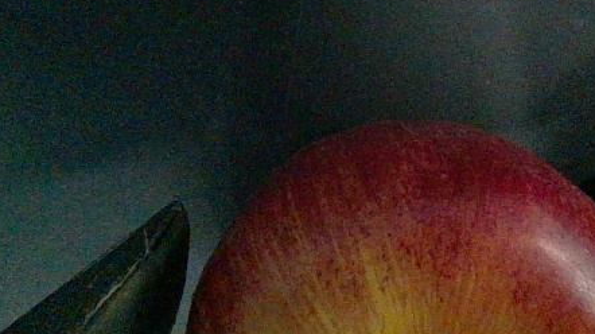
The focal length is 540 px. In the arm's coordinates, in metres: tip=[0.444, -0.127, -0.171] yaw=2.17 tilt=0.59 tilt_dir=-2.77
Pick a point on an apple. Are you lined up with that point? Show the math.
Apple: at (416, 274)
Spot straight below the gripper: (407, 224)
Offset right in the picture ~ -0.006 m
Offset up in the picture ~ -0.001 m
Picture right, in the arm's axes = (cos(yaw), sin(yaw)) = (cos(2.17), sin(2.17)) = (-0.564, 0.826)
Picture up, in the arm's axes = (-sin(yaw), cos(yaw)) = (-0.826, -0.564)
Move = offset right * picture right + offset up * picture up = -0.006 * (-0.564, 0.826) + (-0.001) * (-0.826, -0.564) = (0.004, -0.004) m
New position = tip + move = (0.444, -0.127) + (0.004, -0.004) = (0.448, -0.131) m
Distance to move = sqrt(0.004**2 + (-0.004)**2) = 0.006 m
Lined up (within 0.02 m)? 0.006 < 0.02, so yes
